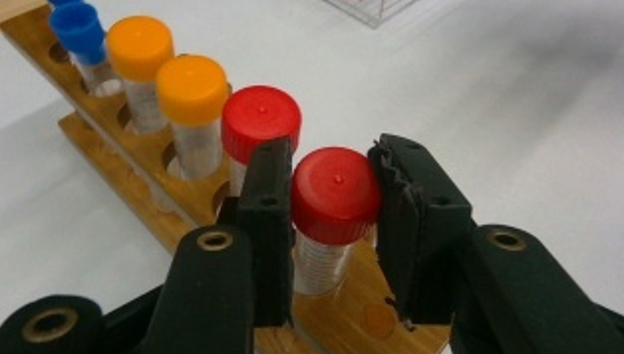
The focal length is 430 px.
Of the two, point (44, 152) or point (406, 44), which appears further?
point (406, 44)

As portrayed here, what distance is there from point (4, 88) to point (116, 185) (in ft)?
0.475

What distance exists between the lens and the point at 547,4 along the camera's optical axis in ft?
1.253

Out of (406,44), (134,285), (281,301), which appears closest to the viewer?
(281,301)

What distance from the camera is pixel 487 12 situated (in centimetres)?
37.1

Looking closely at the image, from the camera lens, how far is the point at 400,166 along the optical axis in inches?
3.35

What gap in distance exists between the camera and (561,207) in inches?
10.05

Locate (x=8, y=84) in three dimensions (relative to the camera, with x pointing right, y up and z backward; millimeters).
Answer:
(-219, 67, -298)

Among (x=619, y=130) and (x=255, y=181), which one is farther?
(x=619, y=130)

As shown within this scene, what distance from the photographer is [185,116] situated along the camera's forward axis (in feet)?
0.411

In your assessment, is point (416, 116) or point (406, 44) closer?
point (416, 116)

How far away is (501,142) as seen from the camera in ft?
0.930

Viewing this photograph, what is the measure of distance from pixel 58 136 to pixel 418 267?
0.885 ft

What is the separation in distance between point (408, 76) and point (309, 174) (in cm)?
25.1

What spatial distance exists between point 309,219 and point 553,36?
352 millimetres

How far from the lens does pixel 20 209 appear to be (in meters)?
0.238

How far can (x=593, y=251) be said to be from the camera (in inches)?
9.40

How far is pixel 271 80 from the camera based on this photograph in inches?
12.22

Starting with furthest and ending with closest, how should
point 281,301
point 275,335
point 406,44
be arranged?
1. point 406,44
2. point 275,335
3. point 281,301

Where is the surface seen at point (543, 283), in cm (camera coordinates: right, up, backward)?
(3.2, -1.5, -6.2)

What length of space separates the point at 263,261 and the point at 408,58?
0.946ft

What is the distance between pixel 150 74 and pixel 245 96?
5.6 cm

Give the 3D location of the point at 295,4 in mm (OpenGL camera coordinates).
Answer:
(-15, 150, -369)
